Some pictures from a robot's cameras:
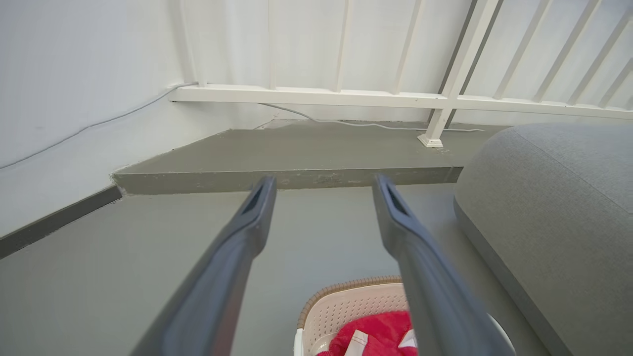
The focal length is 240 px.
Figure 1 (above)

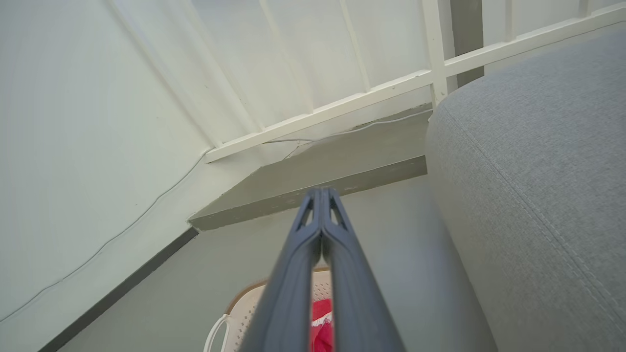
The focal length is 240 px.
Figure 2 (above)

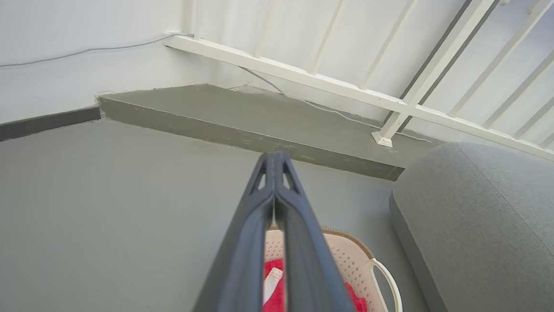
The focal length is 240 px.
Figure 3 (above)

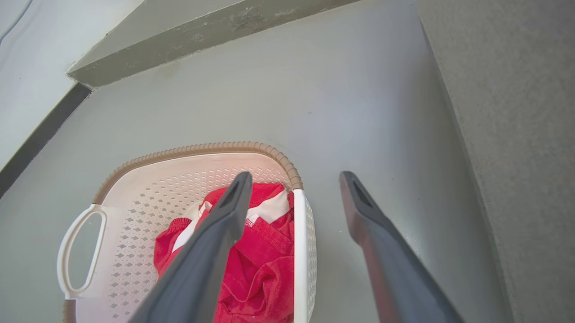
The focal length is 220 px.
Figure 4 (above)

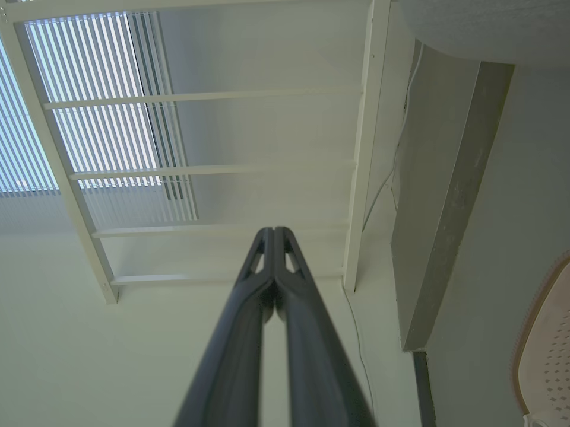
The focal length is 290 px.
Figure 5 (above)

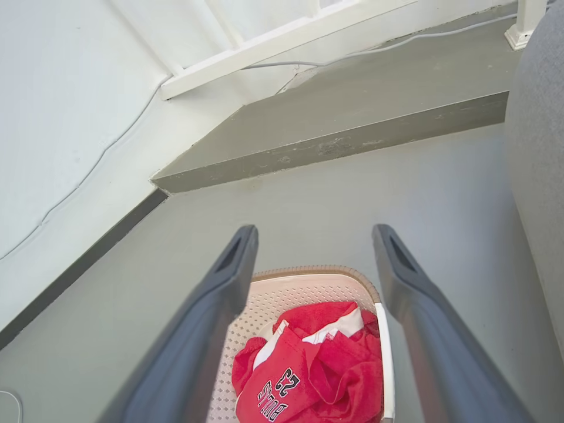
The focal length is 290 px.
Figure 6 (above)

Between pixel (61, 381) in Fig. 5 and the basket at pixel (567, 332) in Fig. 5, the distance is 126.8cm.
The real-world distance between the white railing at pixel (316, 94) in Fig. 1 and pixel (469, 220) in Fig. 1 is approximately 50.8cm.
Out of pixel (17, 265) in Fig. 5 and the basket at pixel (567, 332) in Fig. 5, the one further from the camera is pixel (17, 265) in Fig. 5.
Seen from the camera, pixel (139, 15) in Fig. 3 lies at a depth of 56.4cm.
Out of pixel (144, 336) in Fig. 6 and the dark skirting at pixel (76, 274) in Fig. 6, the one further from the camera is the dark skirting at pixel (76, 274) in Fig. 6.
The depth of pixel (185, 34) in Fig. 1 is 57.5cm.
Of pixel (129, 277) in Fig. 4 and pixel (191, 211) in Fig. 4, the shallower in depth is pixel (129, 277) in Fig. 4.
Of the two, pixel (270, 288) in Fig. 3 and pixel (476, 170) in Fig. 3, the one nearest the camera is pixel (270, 288) in Fig. 3.
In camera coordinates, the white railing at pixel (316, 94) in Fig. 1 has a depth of 69.7cm.
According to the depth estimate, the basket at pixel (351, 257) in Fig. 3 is 49.6cm from the camera.
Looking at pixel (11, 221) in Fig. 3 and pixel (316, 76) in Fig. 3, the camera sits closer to pixel (11, 221) in Fig. 3.
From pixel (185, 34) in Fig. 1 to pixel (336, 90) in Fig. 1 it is 40.8cm.
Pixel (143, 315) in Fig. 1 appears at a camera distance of 42.9cm.
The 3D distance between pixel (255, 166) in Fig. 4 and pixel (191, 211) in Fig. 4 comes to 16.7cm.
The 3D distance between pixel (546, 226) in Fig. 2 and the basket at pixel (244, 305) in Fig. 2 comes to 48.7cm.
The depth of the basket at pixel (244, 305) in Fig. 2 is 47.5cm.
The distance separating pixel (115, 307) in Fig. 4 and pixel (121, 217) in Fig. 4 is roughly 10.9cm.
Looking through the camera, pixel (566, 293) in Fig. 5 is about 36.9cm away.
